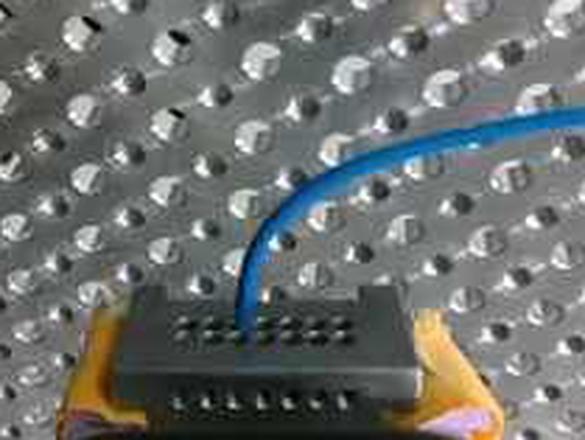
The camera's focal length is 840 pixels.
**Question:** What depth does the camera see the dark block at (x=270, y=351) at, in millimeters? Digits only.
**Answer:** 113

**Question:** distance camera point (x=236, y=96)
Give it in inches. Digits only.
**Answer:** 7.5

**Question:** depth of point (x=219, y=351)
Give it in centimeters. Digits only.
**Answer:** 11.3

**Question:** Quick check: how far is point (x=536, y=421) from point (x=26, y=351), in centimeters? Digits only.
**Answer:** 15.3

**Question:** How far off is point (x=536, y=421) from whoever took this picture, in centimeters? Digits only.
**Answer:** 25.0

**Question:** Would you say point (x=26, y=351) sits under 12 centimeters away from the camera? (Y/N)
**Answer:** N.

